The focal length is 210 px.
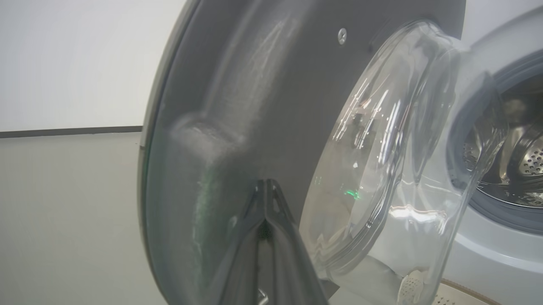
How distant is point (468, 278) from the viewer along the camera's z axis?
0.460m

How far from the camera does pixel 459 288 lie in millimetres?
456

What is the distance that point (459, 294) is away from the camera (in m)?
0.448

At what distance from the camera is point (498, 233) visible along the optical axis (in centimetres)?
39.9

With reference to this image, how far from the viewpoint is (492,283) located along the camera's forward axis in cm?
43.2

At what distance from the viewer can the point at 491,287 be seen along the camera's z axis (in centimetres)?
43.6
